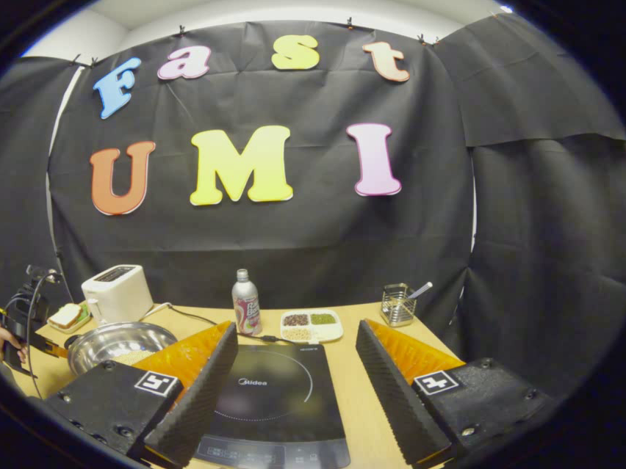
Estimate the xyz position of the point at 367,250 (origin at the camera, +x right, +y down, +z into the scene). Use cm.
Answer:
(19.2, 6.4, 81.1)

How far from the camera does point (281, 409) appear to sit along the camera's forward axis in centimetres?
25.9

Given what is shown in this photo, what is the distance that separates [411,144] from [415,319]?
671mm

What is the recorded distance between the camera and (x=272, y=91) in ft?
2.408

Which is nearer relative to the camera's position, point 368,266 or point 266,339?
point 266,339

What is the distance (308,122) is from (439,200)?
57.6cm

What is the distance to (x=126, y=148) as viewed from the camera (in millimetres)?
655

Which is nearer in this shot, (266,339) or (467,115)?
(266,339)

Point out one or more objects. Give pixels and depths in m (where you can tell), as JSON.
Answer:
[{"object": "wire utensil holder", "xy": [397, 304]}, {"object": "bottle", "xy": [244, 311], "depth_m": 0.532}, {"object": "pot", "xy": [116, 343], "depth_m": 0.342}, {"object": "cooktop", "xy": [270, 397], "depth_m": 0.286}, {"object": "divided snack tray", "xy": [311, 324], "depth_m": 0.590}]

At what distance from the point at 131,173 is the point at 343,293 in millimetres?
958

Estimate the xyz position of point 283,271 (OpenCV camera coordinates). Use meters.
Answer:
(-0.099, 0.144, 0.806)

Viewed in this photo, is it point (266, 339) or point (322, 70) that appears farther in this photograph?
point (322, 70)

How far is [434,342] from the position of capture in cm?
45.5

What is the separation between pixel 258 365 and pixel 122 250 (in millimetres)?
757

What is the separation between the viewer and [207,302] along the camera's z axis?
0.794m

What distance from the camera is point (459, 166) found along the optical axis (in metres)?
0.762

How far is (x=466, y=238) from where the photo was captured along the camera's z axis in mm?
800

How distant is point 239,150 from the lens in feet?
2.481
